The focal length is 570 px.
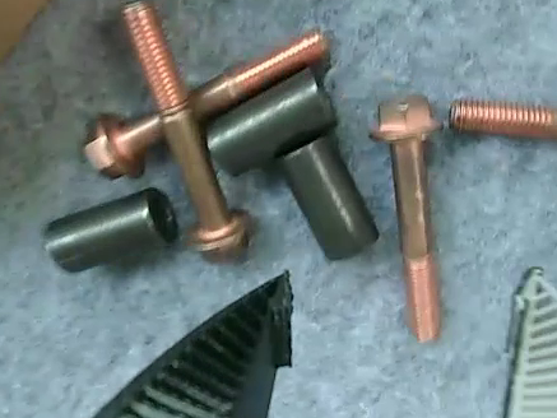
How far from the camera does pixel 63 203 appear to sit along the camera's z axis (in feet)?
0.61

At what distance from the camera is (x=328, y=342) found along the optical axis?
0.19m

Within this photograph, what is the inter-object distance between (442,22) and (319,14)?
0.03 m

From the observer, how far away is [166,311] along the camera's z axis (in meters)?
0.19

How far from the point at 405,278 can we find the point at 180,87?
0.277 feet

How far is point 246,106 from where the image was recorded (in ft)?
0.52

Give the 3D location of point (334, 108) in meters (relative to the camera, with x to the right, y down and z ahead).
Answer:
(0.016, -0.029, 0.165)

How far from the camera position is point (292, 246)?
0.18 meters

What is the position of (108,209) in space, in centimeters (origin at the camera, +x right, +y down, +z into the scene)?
(-4.9, 0.0, 17.1)

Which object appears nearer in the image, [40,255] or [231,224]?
[231,224]

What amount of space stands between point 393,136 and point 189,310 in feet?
0.29

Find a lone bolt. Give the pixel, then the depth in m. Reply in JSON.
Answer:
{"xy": [411, 207], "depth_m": 0.158}

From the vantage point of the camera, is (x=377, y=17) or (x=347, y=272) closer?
(x=377, y=17)

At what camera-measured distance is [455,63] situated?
0.513ft

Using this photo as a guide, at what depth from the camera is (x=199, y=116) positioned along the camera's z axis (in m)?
0.16

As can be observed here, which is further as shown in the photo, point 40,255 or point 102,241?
point 40,255

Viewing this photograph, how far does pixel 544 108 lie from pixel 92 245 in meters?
0.13

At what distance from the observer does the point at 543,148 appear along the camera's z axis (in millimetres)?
159
